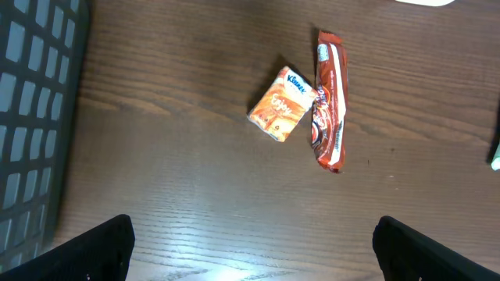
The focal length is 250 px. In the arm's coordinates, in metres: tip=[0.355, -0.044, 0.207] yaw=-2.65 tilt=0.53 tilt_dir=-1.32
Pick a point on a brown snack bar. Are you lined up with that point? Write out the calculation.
Brown snack bar: at (330, 102)
Going straight down, the gripper lands at: (226, 178)
Offset right in the image ≈ 0.121 m
Offset up in the image ≈ 0.093 m
Image right, in the arm's axes = (cos(yaw), sin(yaw)) = (cos(-2.65), sin(-2.65)) = (-0.882, -0.472)
Image up, in the arm's axes = (-sin(yaw), cos(yaw)) = (0.472, -0.882)
Move = offset right * image right + offset up * image up = 0.121 * (-0.882, -0.472) + 0.093 * (0.472, -0.882) = (-0.063, -0.139) m
Target = tip + move = (0.355, -0.044) + (-0.063, -0.139) = (0.292, -0.183) m
Length of the move = sqrt((-0.063)^2 + (-0.139)^2) = 0.153 m
Lined up (within 0.02 m)? 0.153 >= 0.02, so no
